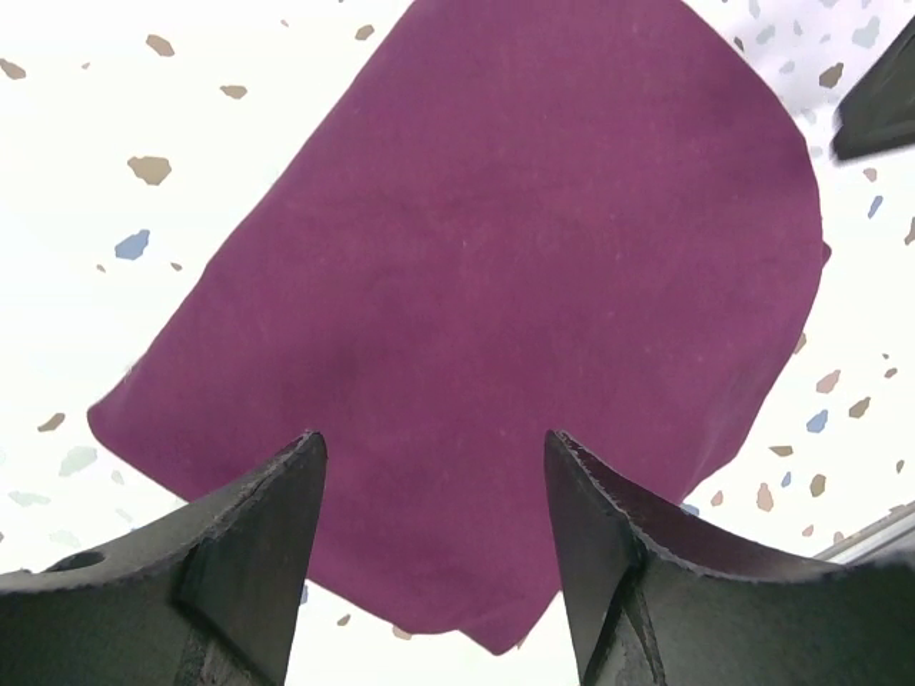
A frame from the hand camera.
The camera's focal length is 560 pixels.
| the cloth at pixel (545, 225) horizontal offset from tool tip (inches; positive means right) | 1.8 |
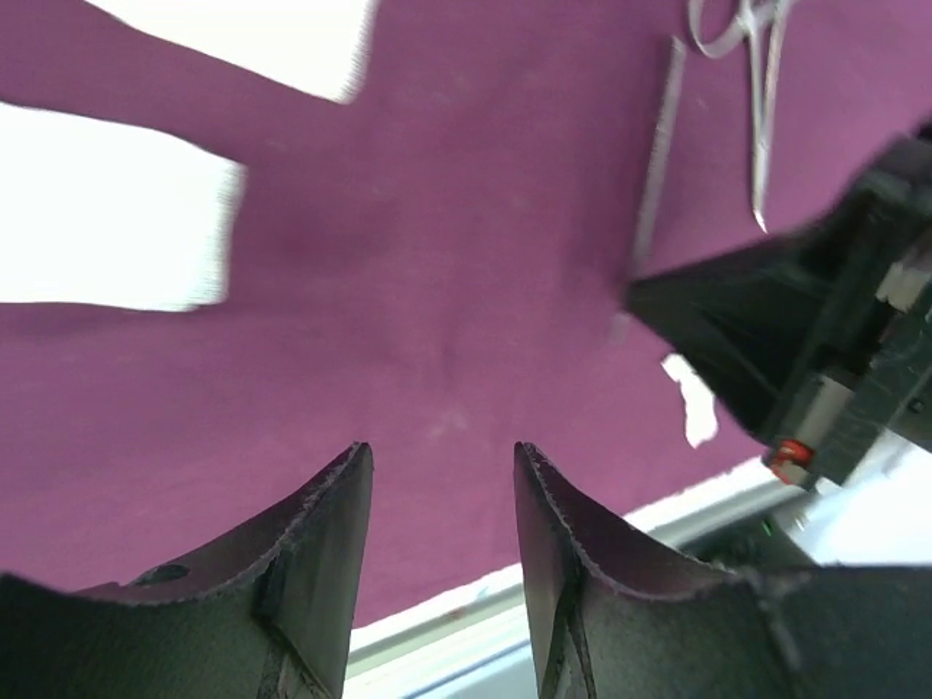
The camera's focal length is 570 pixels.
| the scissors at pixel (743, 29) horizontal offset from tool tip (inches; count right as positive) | 4.0 |
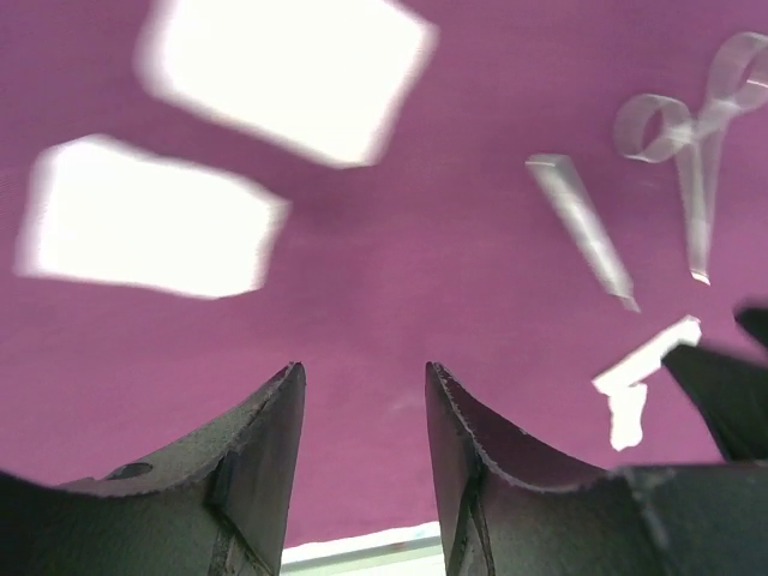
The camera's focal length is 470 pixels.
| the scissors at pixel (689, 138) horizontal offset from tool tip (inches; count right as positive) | 5.4 |
